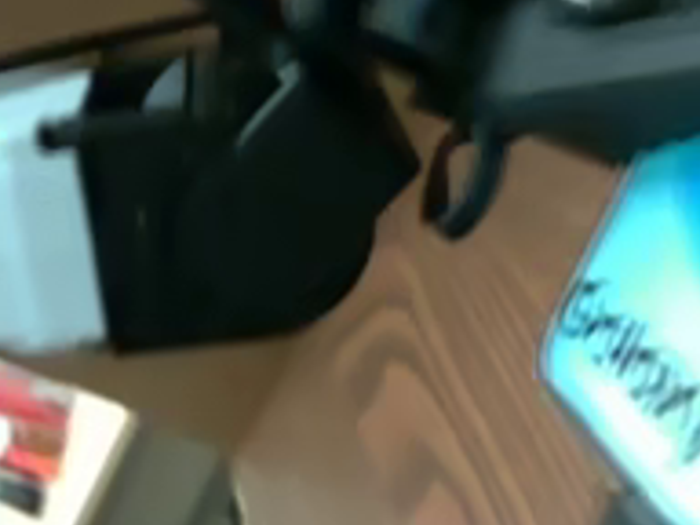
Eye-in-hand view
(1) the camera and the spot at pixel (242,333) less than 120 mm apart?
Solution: no
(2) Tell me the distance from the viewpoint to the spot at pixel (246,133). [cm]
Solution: I'd say 26.0 cm.
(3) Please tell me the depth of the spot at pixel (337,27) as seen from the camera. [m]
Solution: I'd estimate 0.184 m.
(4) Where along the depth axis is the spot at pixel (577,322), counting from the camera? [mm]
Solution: The camera is 167 mm from the spot at pixel (577,322).
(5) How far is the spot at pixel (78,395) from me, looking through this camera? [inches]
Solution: It's roughly 91.3 in from the lens.
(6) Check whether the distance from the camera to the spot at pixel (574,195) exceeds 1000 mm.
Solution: no
